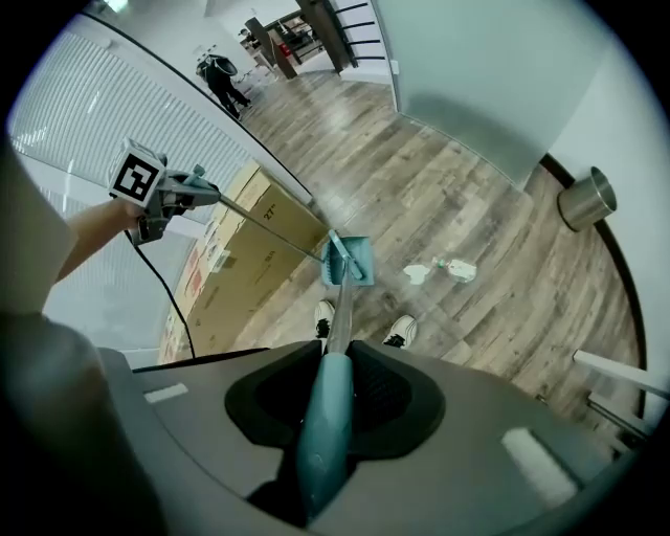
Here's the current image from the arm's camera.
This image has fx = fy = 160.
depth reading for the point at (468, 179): 60.1 cm.
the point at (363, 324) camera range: 70.4 cm.
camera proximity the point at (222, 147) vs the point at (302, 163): The point at (222, 147).
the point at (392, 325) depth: 65.6 cm.
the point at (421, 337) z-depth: 60.0 cm.
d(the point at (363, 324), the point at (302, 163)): 114.0 cm.
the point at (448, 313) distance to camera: 57.3 cm.
